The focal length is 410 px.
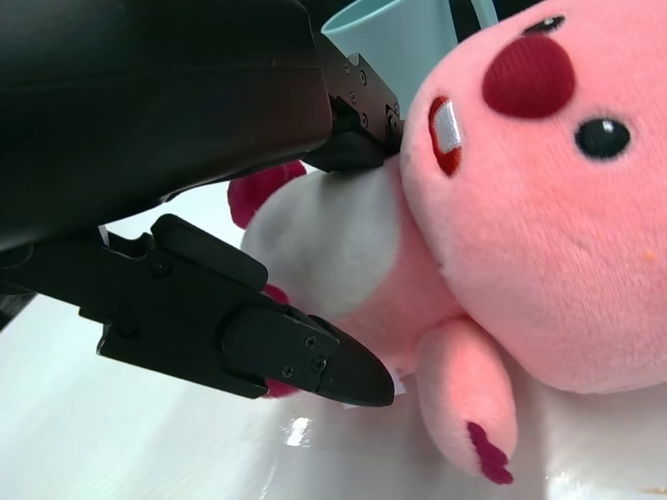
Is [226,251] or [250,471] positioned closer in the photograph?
[226,251]

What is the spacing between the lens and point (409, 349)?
5.11 inches

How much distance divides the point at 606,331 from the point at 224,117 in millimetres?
89

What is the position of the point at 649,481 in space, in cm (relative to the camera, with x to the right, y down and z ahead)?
(8.3, 6.2, 11.0)

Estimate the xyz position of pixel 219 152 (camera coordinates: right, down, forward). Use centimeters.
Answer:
(-2.1, -1.7, 7.2)

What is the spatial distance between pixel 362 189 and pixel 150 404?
0.176m

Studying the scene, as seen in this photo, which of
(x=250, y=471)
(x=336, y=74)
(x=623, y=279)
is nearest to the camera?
(x=623, y=279)

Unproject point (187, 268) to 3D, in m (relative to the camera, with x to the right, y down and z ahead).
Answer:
(-0.032, 0.004, 0.088)

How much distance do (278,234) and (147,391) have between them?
0.151m

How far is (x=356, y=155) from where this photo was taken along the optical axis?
0.123m

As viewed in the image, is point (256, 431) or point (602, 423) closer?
point (602, 423)

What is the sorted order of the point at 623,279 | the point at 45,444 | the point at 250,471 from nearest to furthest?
the point at 623,279 < the point at 250,471 < the point at 45,444

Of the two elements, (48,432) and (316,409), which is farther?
(48,432)

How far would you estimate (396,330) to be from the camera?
0.126m

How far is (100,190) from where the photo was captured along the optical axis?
0.062 meters

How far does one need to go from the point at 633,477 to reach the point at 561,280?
0.226 ft

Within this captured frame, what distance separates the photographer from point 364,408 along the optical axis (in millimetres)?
164

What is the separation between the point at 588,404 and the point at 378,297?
77 millimetres

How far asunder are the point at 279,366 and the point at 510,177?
2.70 inches

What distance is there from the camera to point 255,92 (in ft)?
0.248

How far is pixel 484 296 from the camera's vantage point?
102mm

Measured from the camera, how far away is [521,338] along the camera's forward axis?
10.4cm

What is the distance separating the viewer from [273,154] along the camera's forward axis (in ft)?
0.266
